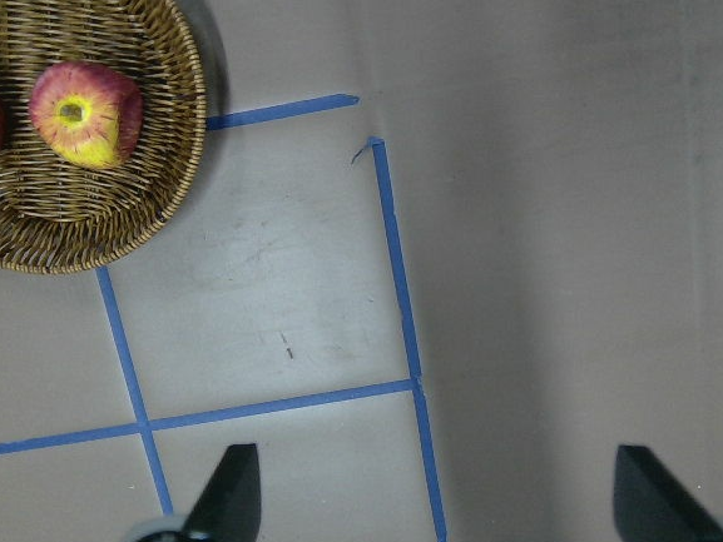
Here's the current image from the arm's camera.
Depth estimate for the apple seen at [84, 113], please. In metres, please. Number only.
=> 0.383
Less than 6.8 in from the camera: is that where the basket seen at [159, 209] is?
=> No.
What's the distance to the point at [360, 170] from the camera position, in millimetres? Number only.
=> 444
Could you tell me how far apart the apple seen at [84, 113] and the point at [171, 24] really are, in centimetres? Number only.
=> 8.5
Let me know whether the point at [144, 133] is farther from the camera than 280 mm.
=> Yes.
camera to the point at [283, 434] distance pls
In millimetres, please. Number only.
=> 490
